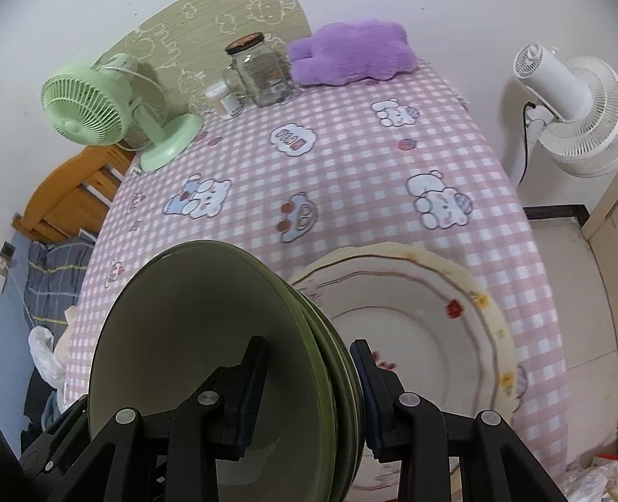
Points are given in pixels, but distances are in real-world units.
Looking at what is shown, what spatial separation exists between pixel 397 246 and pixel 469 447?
17.2cm

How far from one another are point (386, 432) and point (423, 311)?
139 mm

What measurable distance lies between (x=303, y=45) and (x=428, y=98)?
25.0 cm

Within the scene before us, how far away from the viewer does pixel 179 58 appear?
0.444 m

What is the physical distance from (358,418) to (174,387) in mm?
100

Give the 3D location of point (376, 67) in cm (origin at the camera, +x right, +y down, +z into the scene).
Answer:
(11.4, -31.9, 39.3)

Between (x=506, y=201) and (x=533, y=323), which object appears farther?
(x=506, y=201)

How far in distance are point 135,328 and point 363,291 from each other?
0.514 ft

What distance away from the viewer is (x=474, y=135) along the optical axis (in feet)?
0.978

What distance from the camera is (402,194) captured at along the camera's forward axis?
286 millimetres

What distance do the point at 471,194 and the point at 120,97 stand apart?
0.528 m

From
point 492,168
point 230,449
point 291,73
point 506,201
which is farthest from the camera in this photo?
point 291,73

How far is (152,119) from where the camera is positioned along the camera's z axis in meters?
0.476

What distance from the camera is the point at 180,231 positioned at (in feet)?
1.211

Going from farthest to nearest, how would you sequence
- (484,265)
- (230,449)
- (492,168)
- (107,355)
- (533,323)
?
(492,168) > (484,265) > (533,323) > (107,355) > (230,449)

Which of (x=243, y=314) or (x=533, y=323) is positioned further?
(x=533, y=323)

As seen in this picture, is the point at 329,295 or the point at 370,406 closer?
the point at 370,406

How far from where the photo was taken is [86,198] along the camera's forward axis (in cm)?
74.7

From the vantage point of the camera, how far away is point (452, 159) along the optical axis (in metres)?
0.290

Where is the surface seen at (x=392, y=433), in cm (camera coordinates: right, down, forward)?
(2.4, 5.0, 6.2)

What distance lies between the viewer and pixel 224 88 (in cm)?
43.9

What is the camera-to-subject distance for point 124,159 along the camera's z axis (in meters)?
0.620

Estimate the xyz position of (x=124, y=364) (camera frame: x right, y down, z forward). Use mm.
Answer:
(-93, 55, 108)
